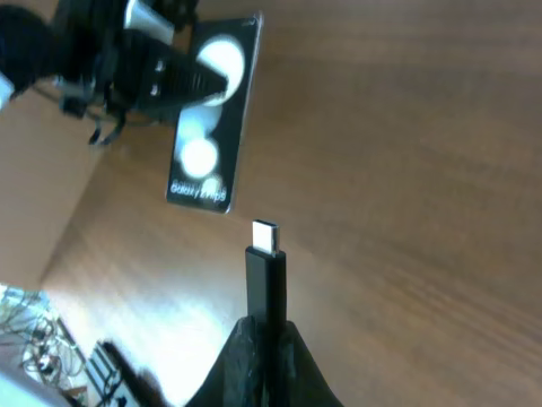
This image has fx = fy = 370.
camera-to-spot at pixel (382, 101) distance ... 487 mm
farther object (the spot at pixel (40, 180) | the spot at pixel (204, 231)) ... The spot at pixel (40, 180)
the spot at pixel (127, 283) camera range ... 678 mm
Euclidean distance the spot at pixel (382, 101) to the spot at pixel (204, 231) ... 334 mm
the spot at pixel (43, 266) or the spot at pixel (248, 192) in front ... The spot at pixel (248, 192)
